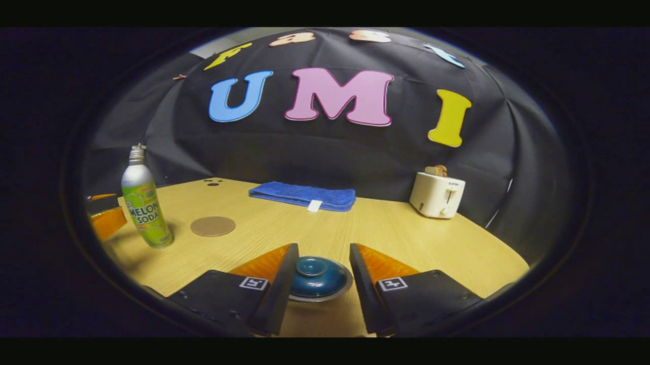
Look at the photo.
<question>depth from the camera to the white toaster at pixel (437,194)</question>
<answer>36.8 cm</answer>
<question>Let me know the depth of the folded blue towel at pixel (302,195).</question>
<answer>49.0 cm</answer>
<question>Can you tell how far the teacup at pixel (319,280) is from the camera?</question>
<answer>11.9 cm</answer>
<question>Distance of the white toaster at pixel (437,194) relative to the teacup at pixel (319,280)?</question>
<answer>43.7 cm</answer>
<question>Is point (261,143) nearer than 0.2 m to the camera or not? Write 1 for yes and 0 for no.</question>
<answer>0</answer>
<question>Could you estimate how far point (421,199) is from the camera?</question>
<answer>45.3 cm</answer>
